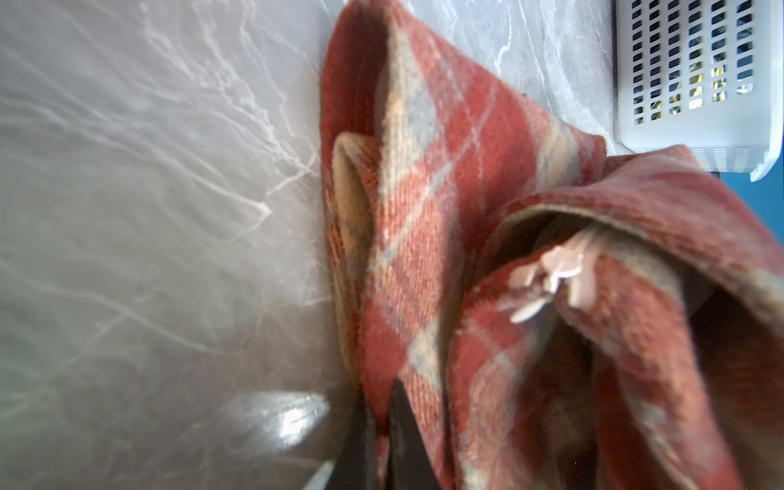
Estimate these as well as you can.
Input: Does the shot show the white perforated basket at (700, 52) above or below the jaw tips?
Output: above
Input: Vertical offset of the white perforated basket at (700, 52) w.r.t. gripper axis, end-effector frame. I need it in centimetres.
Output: 11.9 cm up
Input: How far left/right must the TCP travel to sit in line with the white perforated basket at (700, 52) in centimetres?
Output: 29.2 cm right
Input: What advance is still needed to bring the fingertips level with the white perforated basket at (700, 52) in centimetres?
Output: 22.8 cm
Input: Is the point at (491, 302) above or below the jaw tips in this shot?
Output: above
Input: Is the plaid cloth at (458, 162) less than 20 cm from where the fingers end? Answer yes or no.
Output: yes
